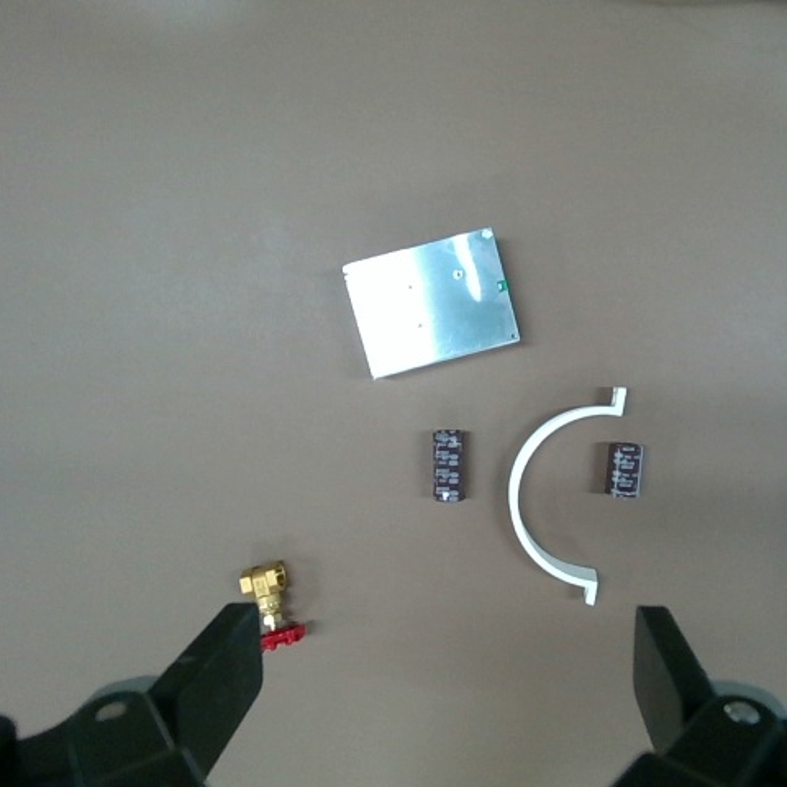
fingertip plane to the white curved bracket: 0.404 metres
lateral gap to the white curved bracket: 0.092 metres to the right
